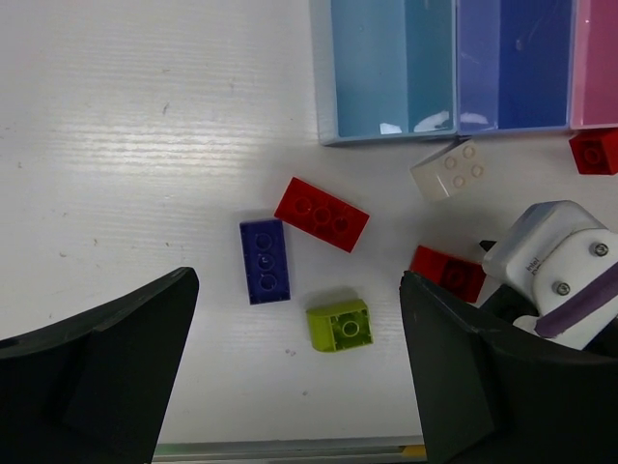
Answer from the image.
> What is the longest dimension of the purple-blue lego near x=263, y=239?
about 2.5 in
> How wide is the red lego near x=307, y=208, for grasping purposes?
about 1.2 in
> What does the purple-blue lego near x=263, y=239 measure across?
about 1.2 in
> What size is the red lego near x=307, y=208 along its longest edge?
about 2.4 in
> The purple-blue lego near x=263, y=239 is how far from the red lego near x=307, y=208?
about 1.6 in
